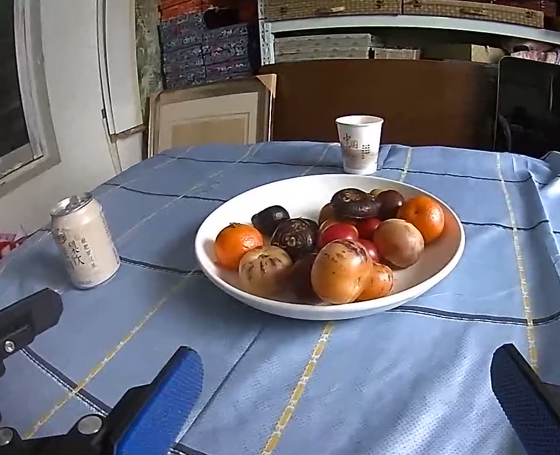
the drink can at (84,240) depth estimate = 33.6 centimetres.
sensor-to-surface at (400,75) distance = 120.2 centimetres.
the paper cup at (359,145)/the orange mandarin at (237,243) farther from lens = The paper cup.
the surface at (470,239) depth estimate = 35.1 centimetres.
more distant: the surface at (41,296) or the surface at (382,185) = The surface at (382,185).
additional distance the surface at (196,123) beyond the surface at (250,332) = 127.0 centimetres.
